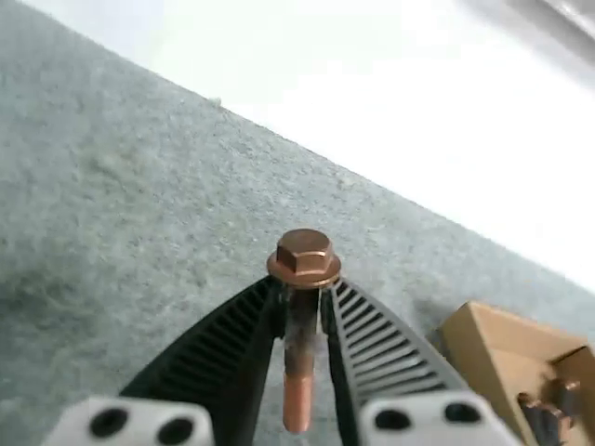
The estimated depth of the copper bolt at (299, 345) from the camera is 125 millimetres.
The spot at pixel (395, 129) sits 466 millimetres from the camera.
Seen from the camera, the spot at pixel (8, 199) lies at a depth of 248 millimetres.
Of the spot at pixel (308, 323) and the spot at pixel (588, 377), the lower depth value goes to the spot at pixel (308, 323).
The distance from the copper bolt at (299, 345) to the spot at pixel (395, 129) is 383 millimetres.
